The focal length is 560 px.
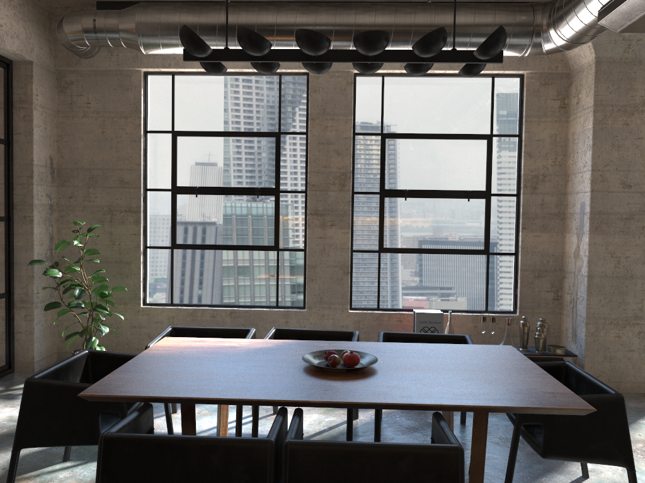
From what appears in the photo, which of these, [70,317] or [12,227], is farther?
[70,317]

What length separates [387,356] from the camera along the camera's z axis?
3.47 meters

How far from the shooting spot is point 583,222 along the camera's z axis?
5377mm

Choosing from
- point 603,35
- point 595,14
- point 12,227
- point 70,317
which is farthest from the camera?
point 70,317

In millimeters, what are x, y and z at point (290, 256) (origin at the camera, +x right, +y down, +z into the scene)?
(-343, 166, 6023)

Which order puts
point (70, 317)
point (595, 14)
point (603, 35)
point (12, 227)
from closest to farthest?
point (595, 14)
point (603, 35)
point (12, 227)
point (70, 317)

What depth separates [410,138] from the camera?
5914mm

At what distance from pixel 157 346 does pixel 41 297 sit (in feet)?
9.16

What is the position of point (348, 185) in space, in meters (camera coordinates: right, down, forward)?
(0.28, -0.59, 5.90)

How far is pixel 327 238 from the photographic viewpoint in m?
5.93

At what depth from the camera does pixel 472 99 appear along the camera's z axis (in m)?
5.88

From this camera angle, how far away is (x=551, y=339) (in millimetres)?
5880

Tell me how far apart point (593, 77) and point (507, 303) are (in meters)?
2.39

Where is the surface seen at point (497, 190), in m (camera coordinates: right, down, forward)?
(1.85, -0.54, 5.91)

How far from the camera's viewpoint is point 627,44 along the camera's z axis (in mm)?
5129

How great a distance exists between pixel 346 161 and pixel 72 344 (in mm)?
3574

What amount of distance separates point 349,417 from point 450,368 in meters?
0.94

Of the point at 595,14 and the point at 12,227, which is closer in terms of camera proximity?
the point at 595,14

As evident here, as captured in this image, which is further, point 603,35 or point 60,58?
point 60,58

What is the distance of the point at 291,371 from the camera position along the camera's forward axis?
3.09 metres

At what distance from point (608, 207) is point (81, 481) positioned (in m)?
4.88

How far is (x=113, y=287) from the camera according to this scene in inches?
216

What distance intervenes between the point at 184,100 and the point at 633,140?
4.49 m
